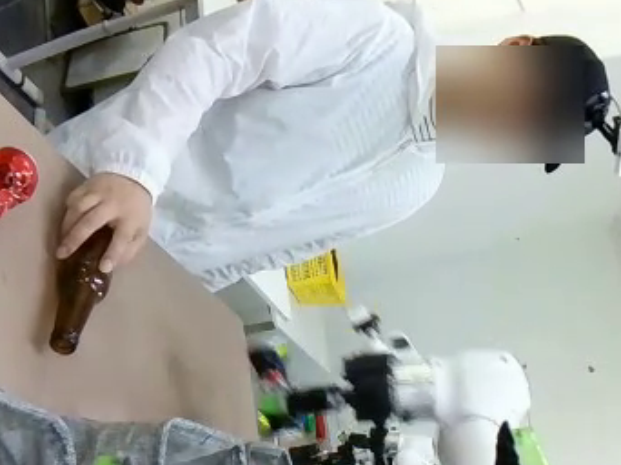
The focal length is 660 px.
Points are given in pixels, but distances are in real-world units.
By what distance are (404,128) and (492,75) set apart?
0.154 metres

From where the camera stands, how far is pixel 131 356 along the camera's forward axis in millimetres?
764

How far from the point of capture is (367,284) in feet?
14.439

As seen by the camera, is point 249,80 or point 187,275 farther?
point 187,275

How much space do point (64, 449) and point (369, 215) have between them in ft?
2.159

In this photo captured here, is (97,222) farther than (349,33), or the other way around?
(349,33)

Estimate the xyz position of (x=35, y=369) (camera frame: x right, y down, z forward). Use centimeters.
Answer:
(-24.8, 12.2, 55.1)

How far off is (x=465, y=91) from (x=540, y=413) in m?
3.294

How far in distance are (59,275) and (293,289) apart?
1815mm

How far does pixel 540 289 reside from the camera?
157.65 inches

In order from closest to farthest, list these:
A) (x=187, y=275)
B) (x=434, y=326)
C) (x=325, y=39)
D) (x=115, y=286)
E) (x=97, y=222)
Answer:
(x=97, y=222)
(x=115, y=286)
(x=325, y=39)
(x=187, y=275)
(x=434, y=326)

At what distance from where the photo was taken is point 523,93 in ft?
2.685

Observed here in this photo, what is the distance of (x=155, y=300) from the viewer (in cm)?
88.5

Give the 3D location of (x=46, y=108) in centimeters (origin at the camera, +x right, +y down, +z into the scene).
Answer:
(-98.7, -48.0, 232.1)

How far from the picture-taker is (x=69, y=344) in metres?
0.575

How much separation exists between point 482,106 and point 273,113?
0.283 m

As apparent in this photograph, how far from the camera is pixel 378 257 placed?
14.451 ft

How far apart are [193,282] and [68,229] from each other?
17.93 inches

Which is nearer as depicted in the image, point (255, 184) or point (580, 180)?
point (255, 184)

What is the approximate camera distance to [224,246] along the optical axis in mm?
1036

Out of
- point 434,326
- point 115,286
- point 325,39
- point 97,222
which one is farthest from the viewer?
point 434,326

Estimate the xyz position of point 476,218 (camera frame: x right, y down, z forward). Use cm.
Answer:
(103.2, -9.2, 401.4)

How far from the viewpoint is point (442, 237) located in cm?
420.6
